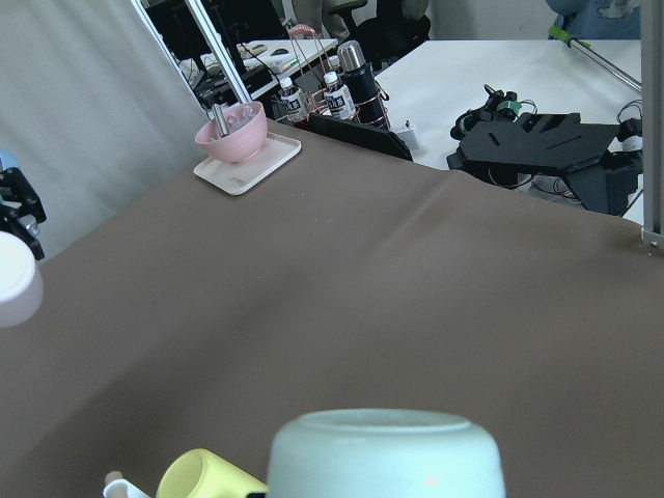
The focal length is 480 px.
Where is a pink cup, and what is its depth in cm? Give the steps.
Pixel: (236, 147)
Endpoints: (209, 153), (265, 117)
Apparent size = sqrt((265 - 209)**2 + (153 - 117)**2) = 67 px
Physical size ~ 16.9 cm
Depth = focal length * physical size / apparent size = 480 * 16.9 / 67 = 121.1 cm
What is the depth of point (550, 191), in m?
0.785
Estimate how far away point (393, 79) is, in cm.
153.1
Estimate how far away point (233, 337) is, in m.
0.750
